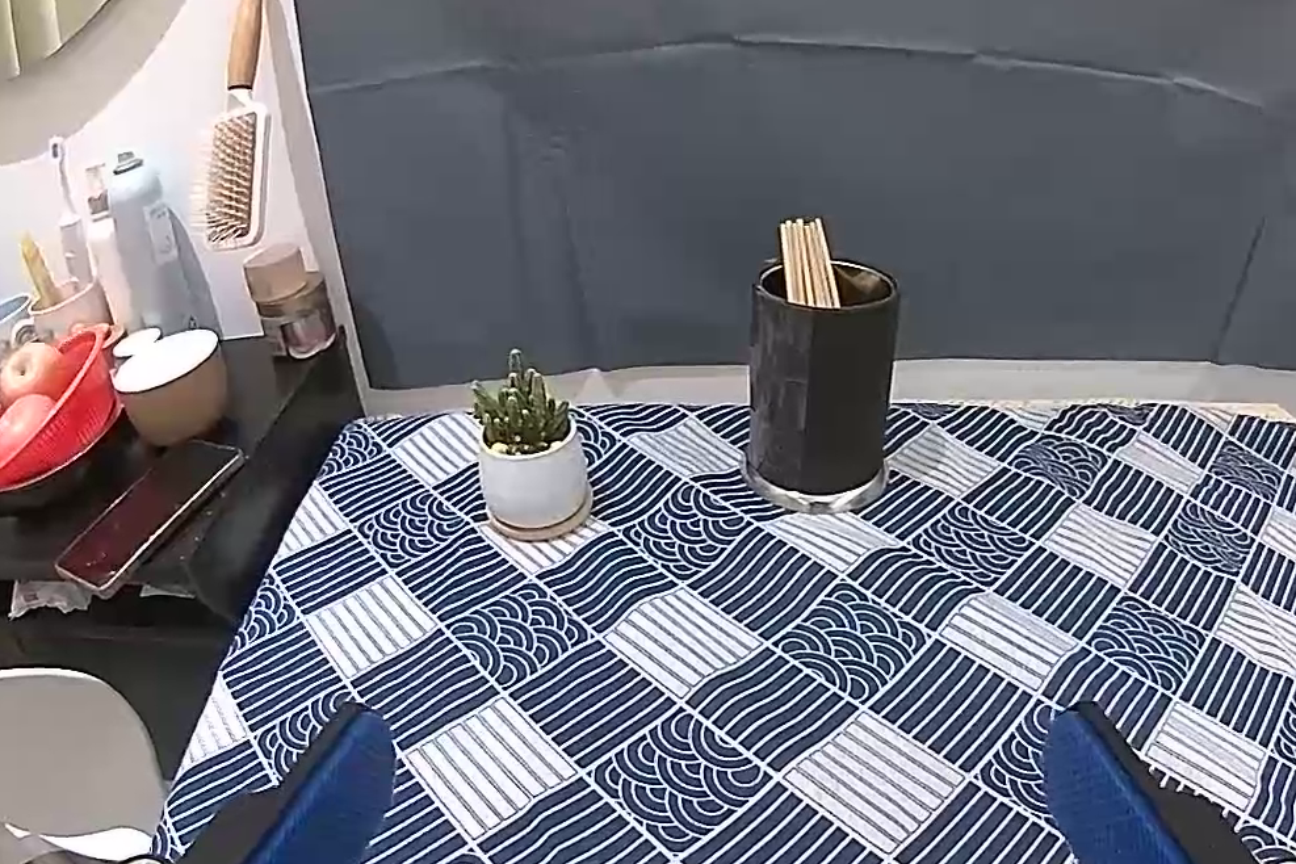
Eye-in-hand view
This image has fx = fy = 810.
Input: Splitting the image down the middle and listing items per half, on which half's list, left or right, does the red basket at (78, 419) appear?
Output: left
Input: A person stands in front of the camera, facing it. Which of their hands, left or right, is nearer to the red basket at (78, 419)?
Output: right
